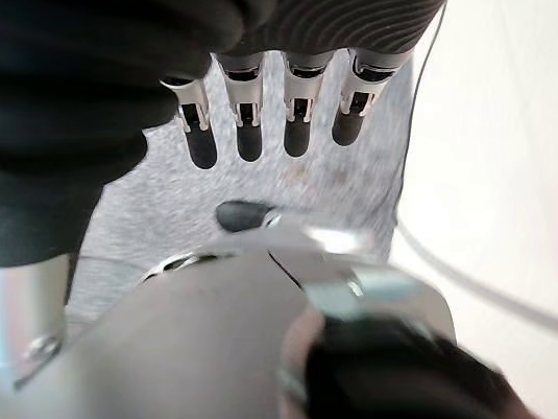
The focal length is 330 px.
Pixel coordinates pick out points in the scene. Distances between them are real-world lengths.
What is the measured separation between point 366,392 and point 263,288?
53mm

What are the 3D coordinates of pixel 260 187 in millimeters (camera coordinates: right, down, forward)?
(-36, -41, 633)

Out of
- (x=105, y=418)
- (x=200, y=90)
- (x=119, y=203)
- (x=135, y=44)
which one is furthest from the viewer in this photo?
(x=119, y=203)

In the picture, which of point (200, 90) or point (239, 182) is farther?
point (239, 182)

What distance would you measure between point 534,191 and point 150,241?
0.78m

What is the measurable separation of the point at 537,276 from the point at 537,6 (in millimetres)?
555

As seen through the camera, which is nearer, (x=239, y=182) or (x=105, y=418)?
(x=105, y=418)

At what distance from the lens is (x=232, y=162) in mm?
629

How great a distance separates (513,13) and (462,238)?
47.1cm

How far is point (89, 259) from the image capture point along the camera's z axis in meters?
0.60

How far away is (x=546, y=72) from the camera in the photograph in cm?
72.0

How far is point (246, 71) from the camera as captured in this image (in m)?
0.15

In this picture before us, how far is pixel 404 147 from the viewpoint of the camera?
26.08 inches

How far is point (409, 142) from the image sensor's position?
67.4cm

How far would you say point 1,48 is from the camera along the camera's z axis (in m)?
0.05

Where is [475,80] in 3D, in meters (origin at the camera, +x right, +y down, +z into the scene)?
(0.391, -0.254, 0.699)

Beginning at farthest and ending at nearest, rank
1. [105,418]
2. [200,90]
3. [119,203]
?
[119,203], [200,90], [105,418]

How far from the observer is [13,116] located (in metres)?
0.05

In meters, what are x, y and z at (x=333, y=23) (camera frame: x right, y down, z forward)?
(0.014, -0.048, 0.090)

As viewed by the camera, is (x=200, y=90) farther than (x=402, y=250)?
No

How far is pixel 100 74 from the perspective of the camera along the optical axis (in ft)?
0.17

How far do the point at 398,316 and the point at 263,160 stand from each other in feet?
1.60

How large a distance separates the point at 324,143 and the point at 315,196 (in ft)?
0.34
